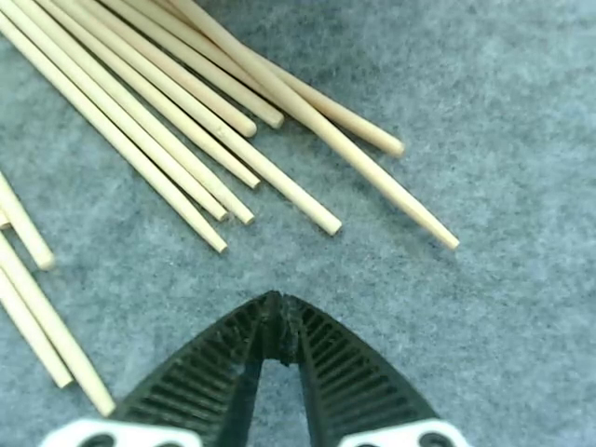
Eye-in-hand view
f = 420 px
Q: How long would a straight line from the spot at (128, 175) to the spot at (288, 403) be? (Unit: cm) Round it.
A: 10 centimeters
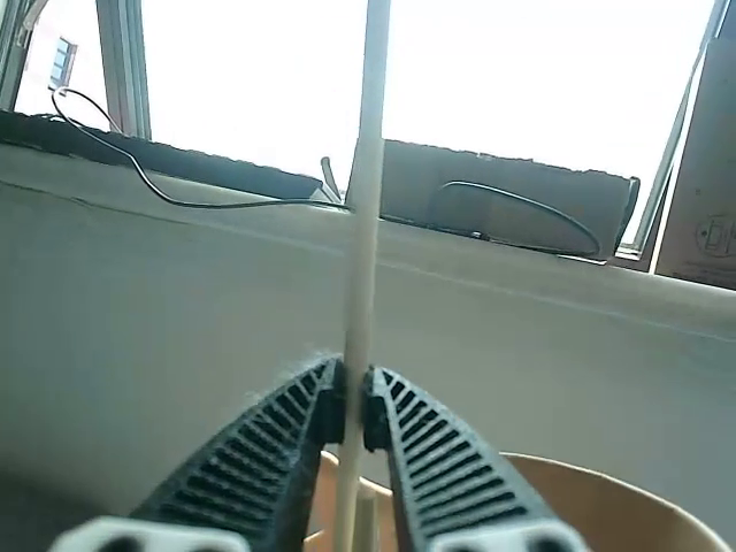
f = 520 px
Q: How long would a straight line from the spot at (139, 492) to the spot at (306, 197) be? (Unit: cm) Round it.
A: 27 centimeters
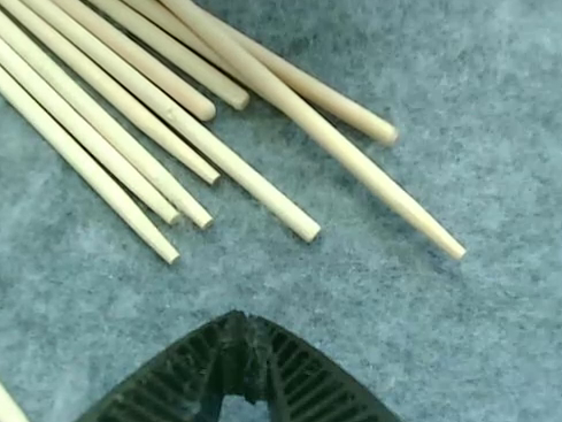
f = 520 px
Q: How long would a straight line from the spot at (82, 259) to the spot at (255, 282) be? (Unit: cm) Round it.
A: 5 centimeters
